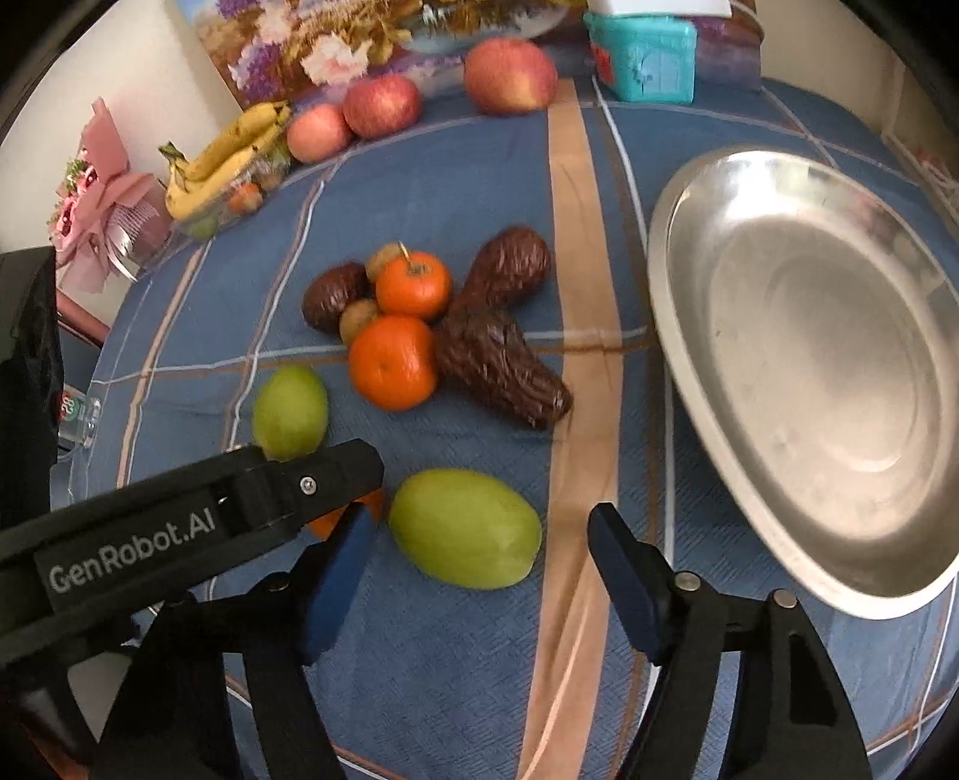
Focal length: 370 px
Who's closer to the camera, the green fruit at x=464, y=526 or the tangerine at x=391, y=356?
It's the green fruit.
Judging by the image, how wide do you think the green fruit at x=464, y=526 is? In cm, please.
Roughly 4.9 cm.
